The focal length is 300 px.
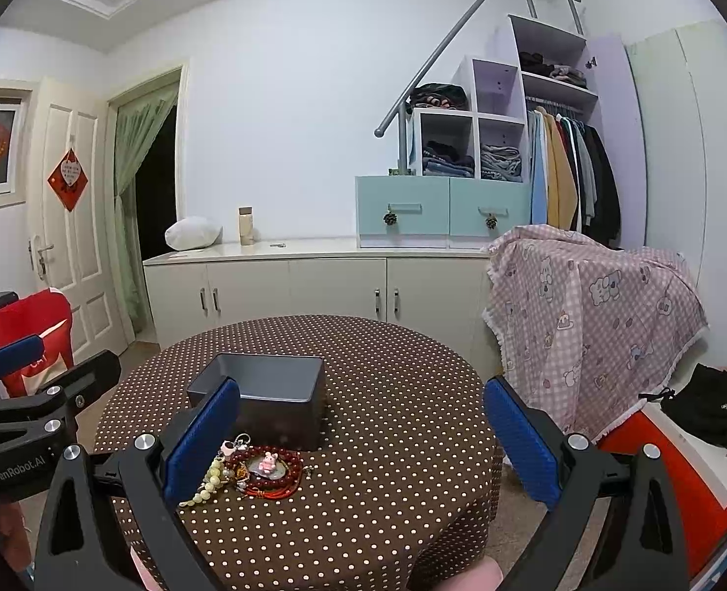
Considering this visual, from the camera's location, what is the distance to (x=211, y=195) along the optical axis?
5.043 ft

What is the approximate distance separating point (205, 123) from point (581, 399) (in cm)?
219.8

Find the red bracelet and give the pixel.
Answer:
(269,470)

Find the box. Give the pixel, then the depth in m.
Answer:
(264, 397), 0.274 m

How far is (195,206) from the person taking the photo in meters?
1.559

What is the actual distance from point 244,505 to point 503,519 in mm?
869

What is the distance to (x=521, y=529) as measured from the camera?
61.9 cm

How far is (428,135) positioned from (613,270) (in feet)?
3.572

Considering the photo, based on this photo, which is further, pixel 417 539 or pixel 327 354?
pixel 327 354

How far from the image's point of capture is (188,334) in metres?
1.263

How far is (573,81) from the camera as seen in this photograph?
947 mm

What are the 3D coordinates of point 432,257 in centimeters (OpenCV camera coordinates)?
(25.6, -14.0, 110.8)

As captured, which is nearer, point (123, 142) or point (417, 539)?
point (417, 539)

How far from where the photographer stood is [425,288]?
114.1 centimetres

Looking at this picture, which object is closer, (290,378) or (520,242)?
(290,378)

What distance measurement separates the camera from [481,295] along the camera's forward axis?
1.135 metres

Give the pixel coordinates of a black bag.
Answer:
(712, 408)

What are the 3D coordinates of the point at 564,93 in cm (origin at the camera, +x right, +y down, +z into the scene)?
(100.6, -100.6, 101.4)

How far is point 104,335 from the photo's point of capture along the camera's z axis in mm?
1592

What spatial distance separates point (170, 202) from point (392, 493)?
244.7cm
